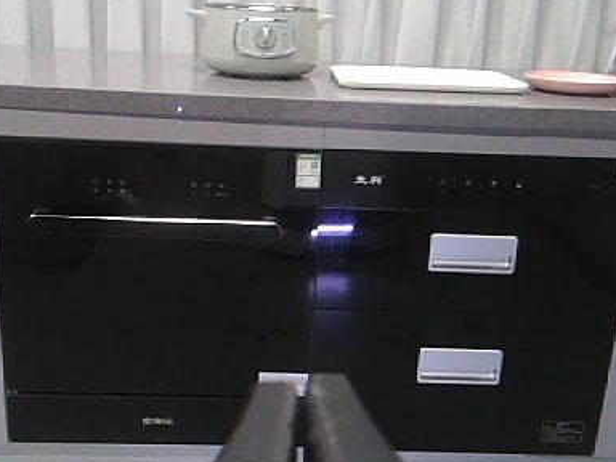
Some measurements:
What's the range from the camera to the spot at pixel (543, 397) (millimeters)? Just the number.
1585
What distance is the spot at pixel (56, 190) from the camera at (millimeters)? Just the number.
1355
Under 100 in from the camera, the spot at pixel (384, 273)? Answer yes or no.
Yes
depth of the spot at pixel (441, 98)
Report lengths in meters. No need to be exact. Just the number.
1.42
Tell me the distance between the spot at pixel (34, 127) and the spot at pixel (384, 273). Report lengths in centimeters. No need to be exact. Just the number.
65
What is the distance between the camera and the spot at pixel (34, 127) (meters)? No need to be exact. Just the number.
1.33
